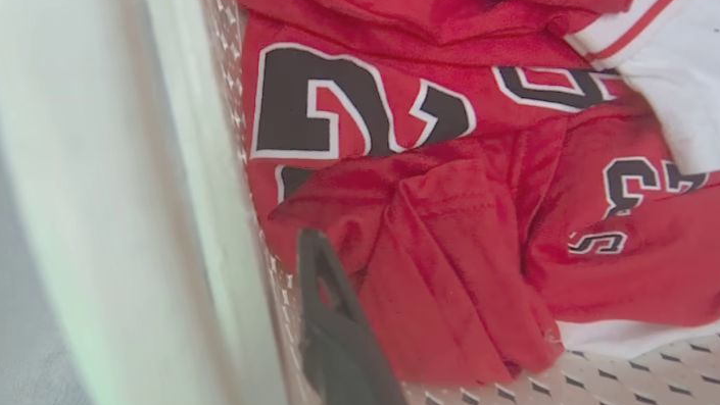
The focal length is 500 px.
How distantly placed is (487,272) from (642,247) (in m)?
0.059

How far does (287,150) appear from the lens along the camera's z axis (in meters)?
0.188

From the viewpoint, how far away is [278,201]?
0.634 ft

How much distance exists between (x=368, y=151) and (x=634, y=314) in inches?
4.87

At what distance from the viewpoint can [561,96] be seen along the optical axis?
205 millimetres

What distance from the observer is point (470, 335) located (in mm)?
189

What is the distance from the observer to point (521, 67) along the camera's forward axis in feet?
0.671

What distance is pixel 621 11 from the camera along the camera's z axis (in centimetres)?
19.2

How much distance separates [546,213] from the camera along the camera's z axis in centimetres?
20.5

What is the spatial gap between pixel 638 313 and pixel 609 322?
0.039 ft

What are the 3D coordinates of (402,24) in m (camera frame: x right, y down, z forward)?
(0.015, -0.066, 0.192)

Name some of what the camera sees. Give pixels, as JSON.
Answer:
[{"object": "white handle", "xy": [86, 169]}]

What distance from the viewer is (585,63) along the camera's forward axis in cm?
20.4

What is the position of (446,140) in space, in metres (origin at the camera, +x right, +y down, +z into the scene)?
(0.033, -0.024, 0.202)
